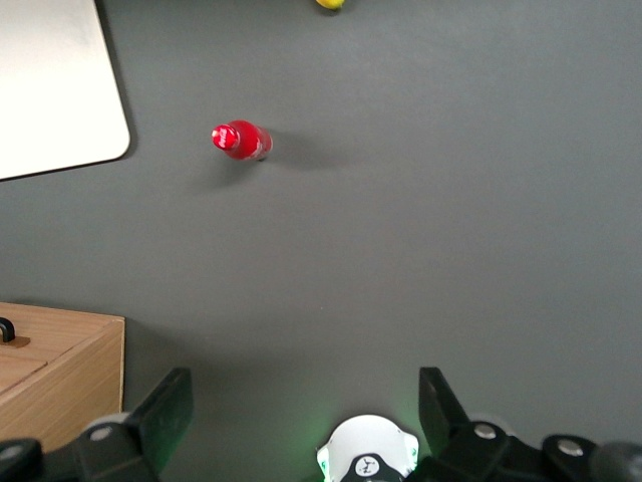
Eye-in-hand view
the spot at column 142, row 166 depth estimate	24.0in
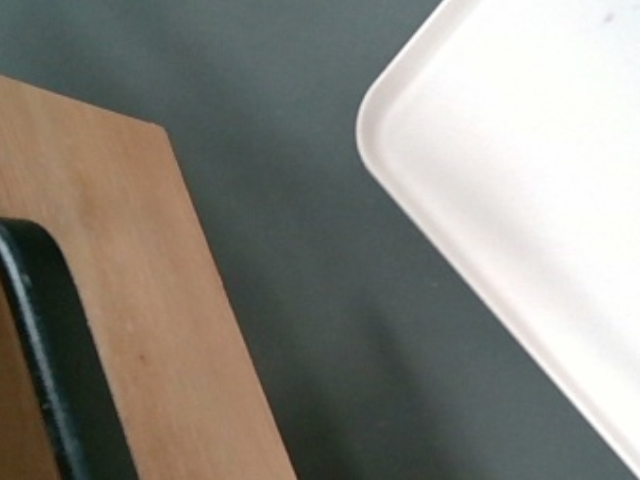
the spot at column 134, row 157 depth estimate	10.9in
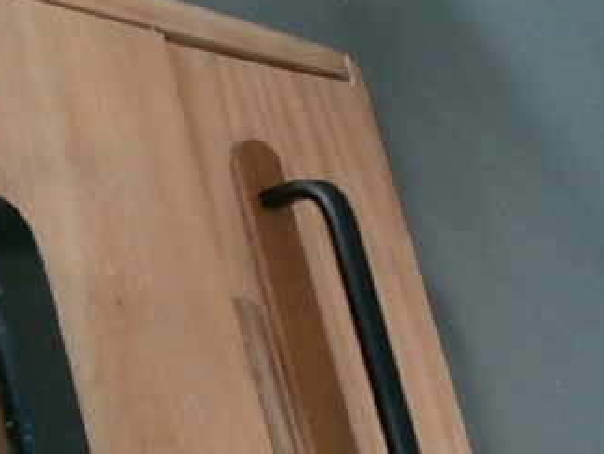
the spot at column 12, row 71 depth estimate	7.7in
